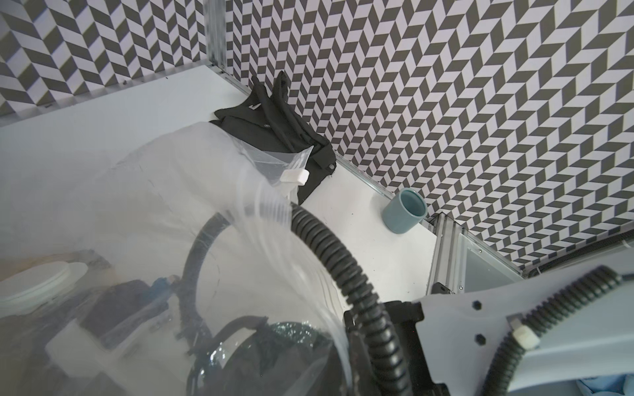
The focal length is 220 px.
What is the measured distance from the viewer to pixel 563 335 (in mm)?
101

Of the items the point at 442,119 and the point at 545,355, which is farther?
the point at 442,119

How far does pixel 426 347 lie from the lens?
0.13 meters

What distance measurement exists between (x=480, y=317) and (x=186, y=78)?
25.19 inches

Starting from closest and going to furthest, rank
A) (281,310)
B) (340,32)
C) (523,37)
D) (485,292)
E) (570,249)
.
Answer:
(281,310), (485,292), (523,37), (340,32), (570,249)

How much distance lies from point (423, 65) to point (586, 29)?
21.6 cm

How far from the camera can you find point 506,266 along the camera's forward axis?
1.953ft

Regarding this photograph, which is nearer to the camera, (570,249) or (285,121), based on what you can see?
(285,121)

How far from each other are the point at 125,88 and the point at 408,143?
1.964ft

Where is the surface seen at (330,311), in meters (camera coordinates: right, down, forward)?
(0.001, 0.032, 0.071)

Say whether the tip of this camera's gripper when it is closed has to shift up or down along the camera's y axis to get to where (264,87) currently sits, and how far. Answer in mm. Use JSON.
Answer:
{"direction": "up", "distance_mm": 279}

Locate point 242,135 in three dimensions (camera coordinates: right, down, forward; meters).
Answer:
(-0.162, -0.126, 0.428)

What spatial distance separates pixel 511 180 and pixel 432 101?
24.4 centimetres

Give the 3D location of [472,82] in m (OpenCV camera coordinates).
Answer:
(0.269, -0.214, 0.410)

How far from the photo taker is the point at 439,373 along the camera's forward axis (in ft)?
0.40

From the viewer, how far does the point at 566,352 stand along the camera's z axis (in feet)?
0.33

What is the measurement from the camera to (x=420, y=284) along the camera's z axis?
0.46 meters

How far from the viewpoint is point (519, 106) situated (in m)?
0.40

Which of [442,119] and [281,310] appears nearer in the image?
[281,310]

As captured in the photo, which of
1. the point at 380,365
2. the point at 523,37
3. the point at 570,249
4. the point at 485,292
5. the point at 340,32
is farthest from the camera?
the point at 570,249

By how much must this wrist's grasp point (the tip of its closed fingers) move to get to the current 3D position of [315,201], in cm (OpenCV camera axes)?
(-2.4, -5.7, 37.0)

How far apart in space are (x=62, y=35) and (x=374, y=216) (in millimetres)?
599

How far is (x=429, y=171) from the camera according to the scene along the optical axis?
0.55 metres

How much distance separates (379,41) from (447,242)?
44.4 centimetres

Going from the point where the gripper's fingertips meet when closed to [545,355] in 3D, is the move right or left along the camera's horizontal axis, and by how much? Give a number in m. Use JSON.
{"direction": "right", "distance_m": 0.103}

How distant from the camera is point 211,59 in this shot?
560 mm

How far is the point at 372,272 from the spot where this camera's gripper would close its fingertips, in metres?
0.35
